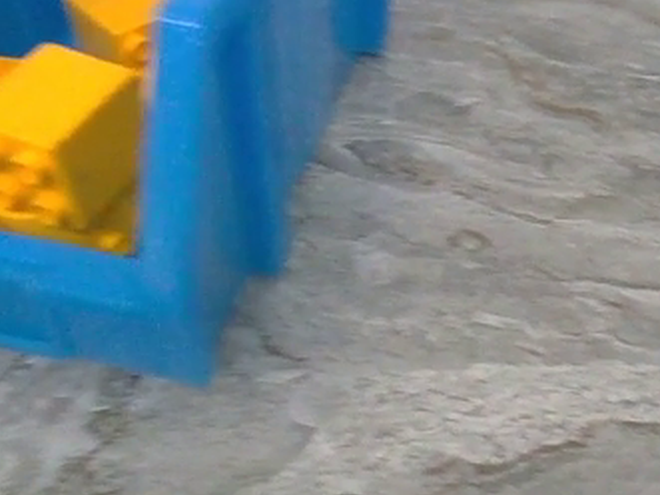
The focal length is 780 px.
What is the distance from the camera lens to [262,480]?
219 millimetres

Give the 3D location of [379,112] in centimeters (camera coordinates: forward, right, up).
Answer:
(33.2, 2.2, 5.5)

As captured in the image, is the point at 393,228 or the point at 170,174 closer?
the point at 170,174

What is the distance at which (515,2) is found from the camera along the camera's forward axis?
1.283ft

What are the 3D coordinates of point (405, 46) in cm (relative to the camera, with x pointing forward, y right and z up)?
(36.5, 3.5, 9.1)

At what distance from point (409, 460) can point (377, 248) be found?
0.279 ft

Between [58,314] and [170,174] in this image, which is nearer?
[170,174]

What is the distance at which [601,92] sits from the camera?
0.34m

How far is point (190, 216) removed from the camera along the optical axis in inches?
7.31

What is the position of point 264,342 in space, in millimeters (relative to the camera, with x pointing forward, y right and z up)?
(252, -21, -31)

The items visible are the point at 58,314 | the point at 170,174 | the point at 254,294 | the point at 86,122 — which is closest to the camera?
the point at 170,174

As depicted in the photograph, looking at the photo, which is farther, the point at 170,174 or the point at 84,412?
the point at 84,412

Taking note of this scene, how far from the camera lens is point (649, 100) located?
335mm

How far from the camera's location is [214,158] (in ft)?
0.67

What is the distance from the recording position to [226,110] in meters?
0.21

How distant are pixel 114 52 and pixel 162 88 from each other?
14.7cm

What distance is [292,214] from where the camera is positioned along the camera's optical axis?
29.2 centimetres

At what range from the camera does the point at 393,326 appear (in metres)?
0.26

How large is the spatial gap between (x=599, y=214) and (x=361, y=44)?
134 millimetres

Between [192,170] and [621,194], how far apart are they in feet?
0.60

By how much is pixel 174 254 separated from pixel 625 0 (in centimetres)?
30.3

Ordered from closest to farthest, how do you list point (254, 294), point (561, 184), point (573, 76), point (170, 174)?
point (170, 174)
point (254, 294)
point (561, 184)
point (573, 76)
